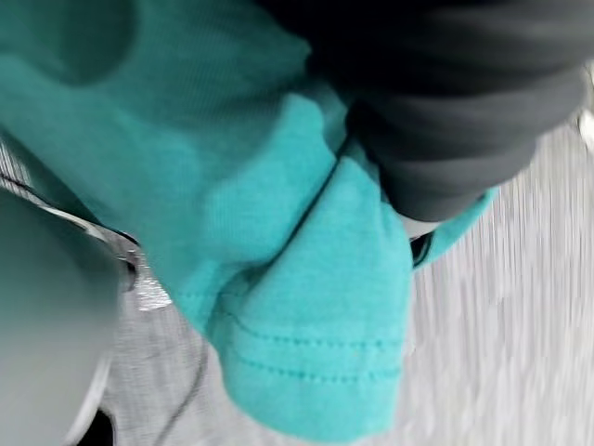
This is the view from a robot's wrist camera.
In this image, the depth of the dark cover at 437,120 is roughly 7.4cm.
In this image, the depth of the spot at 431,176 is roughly 8.3cm.
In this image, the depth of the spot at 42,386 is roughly 11.0cm.
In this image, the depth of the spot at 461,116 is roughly 7.2cm.
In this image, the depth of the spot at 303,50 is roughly 8.4cm.
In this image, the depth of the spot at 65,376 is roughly 11.8cm.
